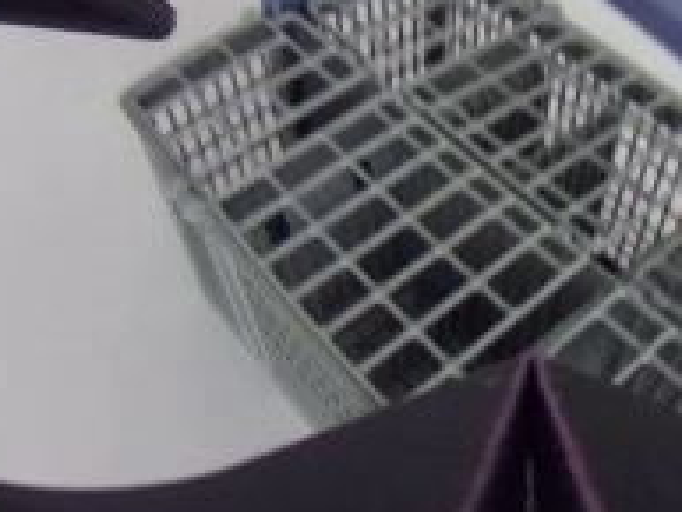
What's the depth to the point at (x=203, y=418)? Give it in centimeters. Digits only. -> 33
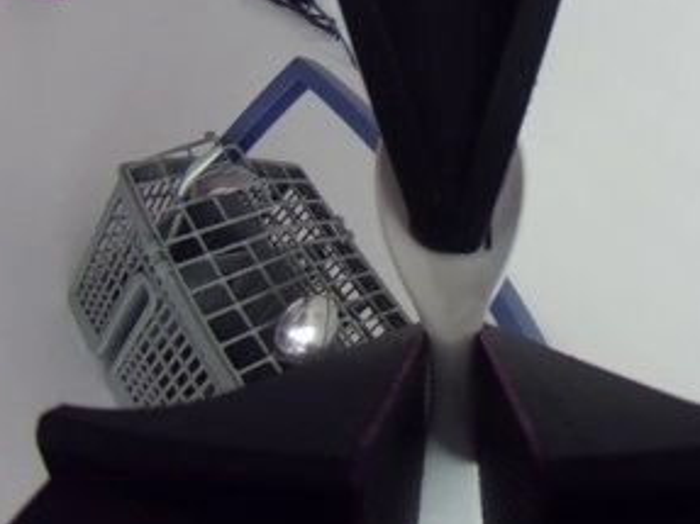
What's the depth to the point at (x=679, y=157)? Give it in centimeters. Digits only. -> 61
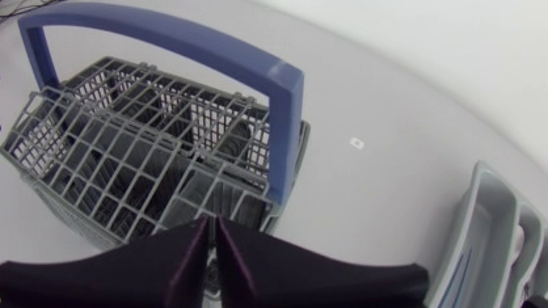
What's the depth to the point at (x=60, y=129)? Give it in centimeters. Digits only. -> 20
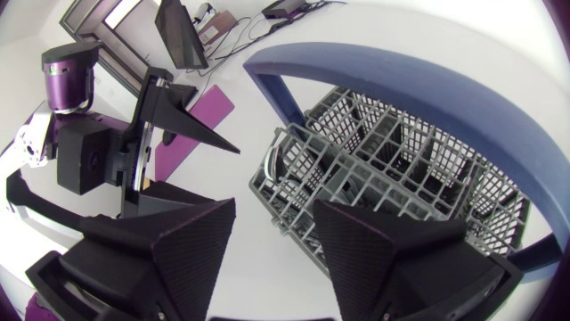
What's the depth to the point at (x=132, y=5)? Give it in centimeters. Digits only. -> 235
